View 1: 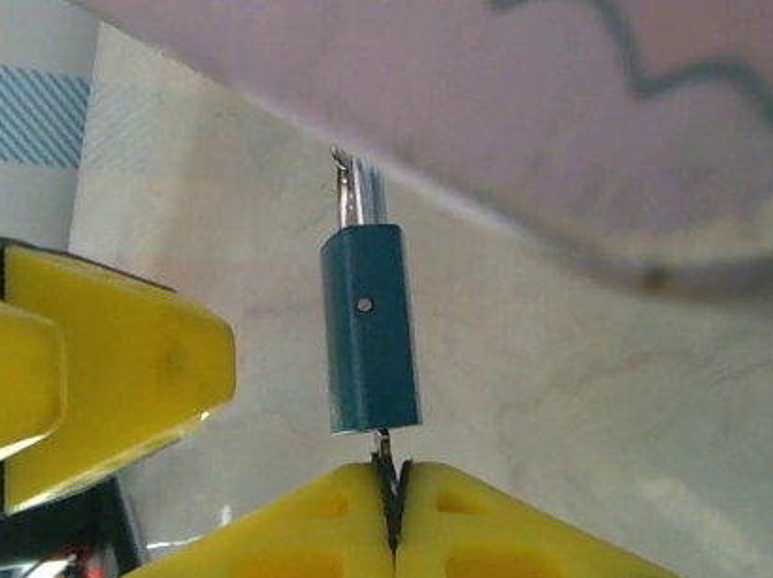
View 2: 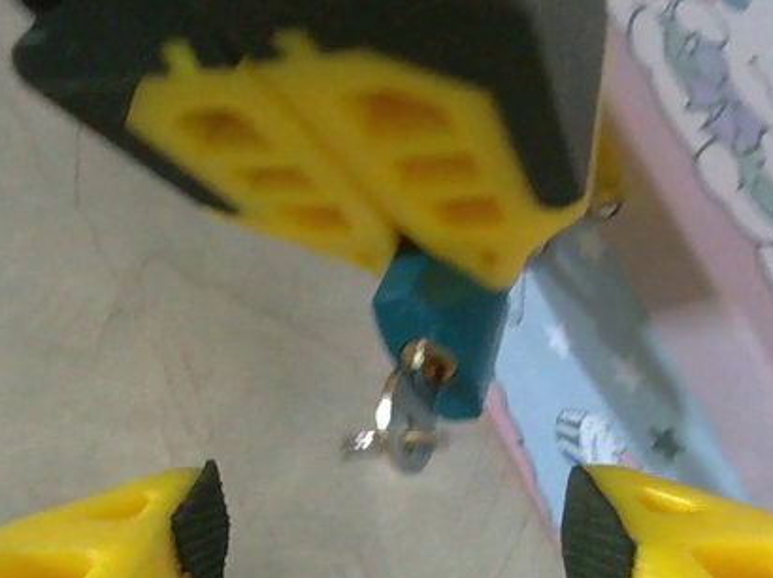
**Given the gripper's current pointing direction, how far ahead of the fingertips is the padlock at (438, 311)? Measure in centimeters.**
~1.7 centimeters.

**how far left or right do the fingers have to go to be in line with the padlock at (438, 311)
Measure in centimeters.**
Right 0.6 centimeters.

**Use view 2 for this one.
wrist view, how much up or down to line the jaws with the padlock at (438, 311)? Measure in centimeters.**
Up 1.8 centimeters.

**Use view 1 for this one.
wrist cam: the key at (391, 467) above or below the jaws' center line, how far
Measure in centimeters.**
Up 0.9 centimeters.

